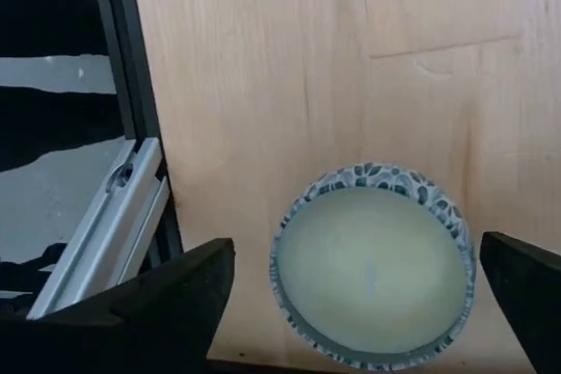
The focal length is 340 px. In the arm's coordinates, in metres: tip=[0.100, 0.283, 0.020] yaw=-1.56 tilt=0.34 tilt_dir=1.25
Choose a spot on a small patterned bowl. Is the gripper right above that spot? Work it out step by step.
Small patterned bowl: at (373, 264)
Where the gripper would land: (357, 245)
Offset right in the image ≈ 0.006 m
Offset up in the image ≈ -0.004 m
Image right, in the arm's axes = (cos(yaw), sin(yaw)) = (cos(-1.56), sin(-1.56)) = (0.011, -1.000)
Image up, in the arm's axes = (-sin(yaw), cos(yaw)) = (1.000, 0.011)
Move = offset right * image right + offset up * image up = 0.006 * (0.011, -1.000) + (-0.004) * (1.000, 0.011) = (-0.004, -0.006) m
New position = tip + move = (0.100, 0.283) + (-0.004, -0.006) = (0.096, 0.277) m
Distance to move = sqrt((-0.004)^2 + (-0.006)^2) = 0.007 m
Lined up (within 0.02 m)? 0.007 < 0.02, so yes
